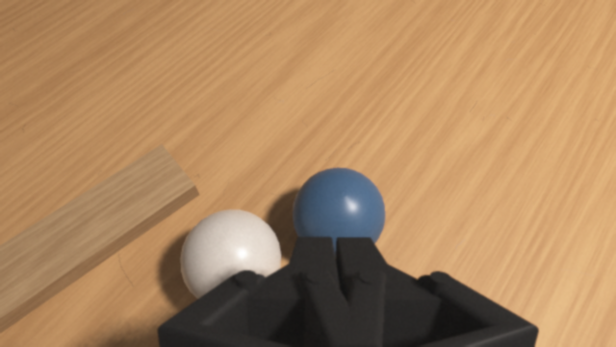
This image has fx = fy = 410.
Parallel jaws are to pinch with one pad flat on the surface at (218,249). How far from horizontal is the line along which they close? approximately 81°
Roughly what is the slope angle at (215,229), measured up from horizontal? approximately 22°
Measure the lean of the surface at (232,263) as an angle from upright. approximately 67°
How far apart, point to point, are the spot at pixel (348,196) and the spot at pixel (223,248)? approximately 2.0 inches
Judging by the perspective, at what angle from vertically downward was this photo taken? approximately 28°
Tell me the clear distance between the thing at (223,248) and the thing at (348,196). approximately 0.4 inches
